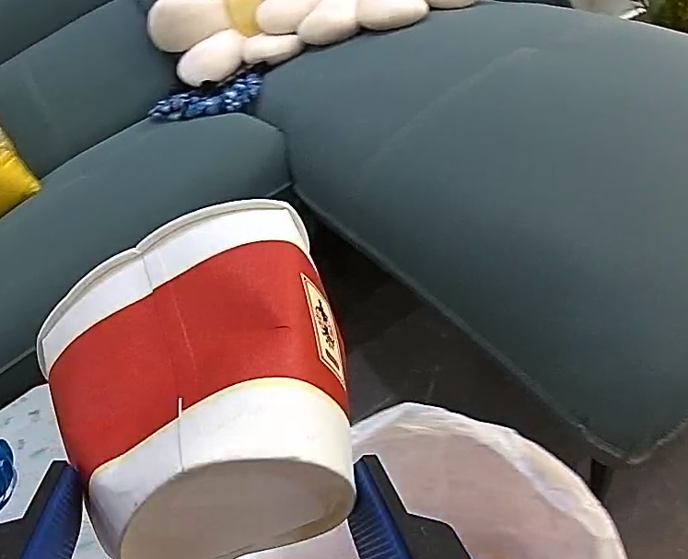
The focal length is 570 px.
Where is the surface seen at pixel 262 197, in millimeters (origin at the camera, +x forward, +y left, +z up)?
(978, 139, 142)

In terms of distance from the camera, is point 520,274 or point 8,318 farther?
point 8,318

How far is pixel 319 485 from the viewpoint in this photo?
99 millimetres

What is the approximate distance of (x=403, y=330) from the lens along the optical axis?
108.9 centimetres

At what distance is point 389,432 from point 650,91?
646 mm

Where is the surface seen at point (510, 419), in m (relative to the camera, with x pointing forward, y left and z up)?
(0.879, -0.276, -0.216)

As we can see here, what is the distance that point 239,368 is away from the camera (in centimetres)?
10.9

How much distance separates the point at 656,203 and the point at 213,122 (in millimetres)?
809

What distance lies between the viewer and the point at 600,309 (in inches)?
19.83

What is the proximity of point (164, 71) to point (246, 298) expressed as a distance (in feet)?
4.460

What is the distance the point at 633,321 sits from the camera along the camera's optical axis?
1.590 ft

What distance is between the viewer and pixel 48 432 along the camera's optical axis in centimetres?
48.9

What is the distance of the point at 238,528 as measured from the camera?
0.334 ft

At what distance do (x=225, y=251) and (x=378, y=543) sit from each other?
0.254 ft

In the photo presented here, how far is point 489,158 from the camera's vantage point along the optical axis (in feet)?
2.250

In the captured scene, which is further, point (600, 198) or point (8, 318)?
point (8, 318)

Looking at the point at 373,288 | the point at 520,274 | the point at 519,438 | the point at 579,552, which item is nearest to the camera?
the point at 579,552

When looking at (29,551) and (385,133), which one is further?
(385,133)

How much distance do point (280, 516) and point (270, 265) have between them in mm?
58

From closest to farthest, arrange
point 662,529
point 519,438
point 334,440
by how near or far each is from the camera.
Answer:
point 334,440
point 519,438
point 662,529

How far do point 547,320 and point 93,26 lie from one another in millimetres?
1305

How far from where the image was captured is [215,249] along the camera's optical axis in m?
0.139

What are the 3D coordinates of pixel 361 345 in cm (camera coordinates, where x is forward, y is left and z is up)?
(109.1, -3.4, -12.5)
